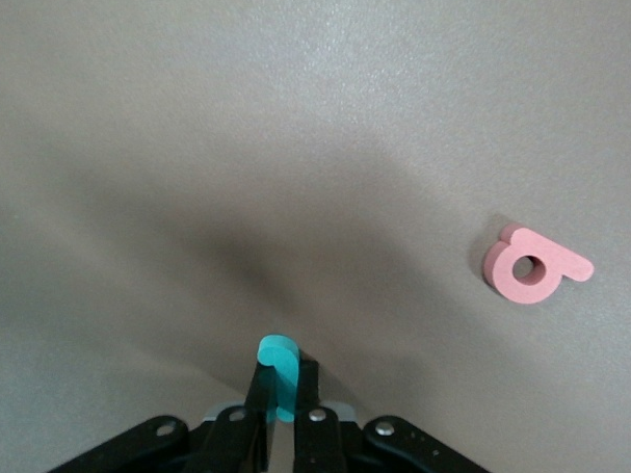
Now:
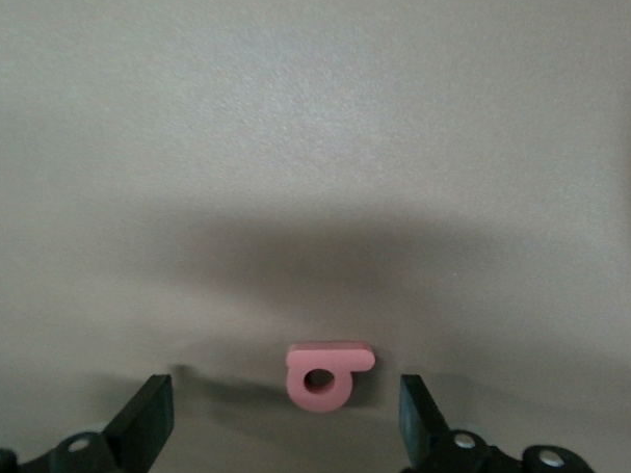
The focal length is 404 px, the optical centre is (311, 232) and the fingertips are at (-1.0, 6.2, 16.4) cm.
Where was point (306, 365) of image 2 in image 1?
[527, 247]
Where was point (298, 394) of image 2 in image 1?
[502, 273]
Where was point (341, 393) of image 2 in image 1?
[541, 291]
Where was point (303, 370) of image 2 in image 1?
[522, 251]
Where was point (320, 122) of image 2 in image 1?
out of view
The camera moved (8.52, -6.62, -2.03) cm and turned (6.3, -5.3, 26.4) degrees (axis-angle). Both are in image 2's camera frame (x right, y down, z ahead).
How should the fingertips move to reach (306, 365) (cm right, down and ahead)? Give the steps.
Match in image 1: (527, 247)
Lens distortion: small
Without the rotation = (527, 247) rotated by (-6.3, 5.3, -26.4) degrees = (569, 180)
Parallax in x = 569 - 306 = 263 px
Pixels from centre = 569 - 311 = 258 px
Depth = (focal length · move right - pixels from centre · move ahead) / parallax = (404 · 8.52 - 258 · (-2.03)) / 263 = (3442.08 - (-523.74)) / 263 = 3965.82 / 263 = 15.1 cm
Right of the camera = (x - centre x) · depth / focal length = (306 - 311) · 15.1 / 404 = -0.2 cm
Down from the camera = (y - centre y) · depth / focal length = (365 - 232) · 15.1 / 404 = 5.0 cm
From the fingertips = (right, down, depth) - fingertips = (-0.2, 5.0, 15.1) - (-1.0, 6.2, 16.4) = (0.8, -1.2, -1.3) cm
Between the fingers? maybe
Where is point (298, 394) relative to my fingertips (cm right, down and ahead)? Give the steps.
Match in image 1: (502, 273)
Lens distortion: small
Without the rotation = (502, 273) rotated by (-6.3, 5.3, -26.4) degrees = (558, 216)
Parallax in x = 558 - 298 = 260 px
Pixels from centre = 558 - 311 = 247 px
Depth = (focal length · move right - pixels from centre · move ahead) / parallax = (404 · 8.52 - 247 · (-2.03)) / 260 = (3442.08 - (-501.41)) / 260 = 3943.49 / 260 = 15.2 cm
Right of the camera = (x - centre x) · depth / focal length = (298 - 311) · 15.2 / 404 = -0.5 cm
Down from the camera = (y - centre y) · depth / focal length = (394 - 232) · 15.2 / 404 = 6.1 cm
From the fingertips = (right, down, depth) - fingertips = (-0.5, 6.1, 15.2) - (-1.0, 6.2, 16.4) = (0.5, -0.1, -1.2) cm
Between the fingers? yes
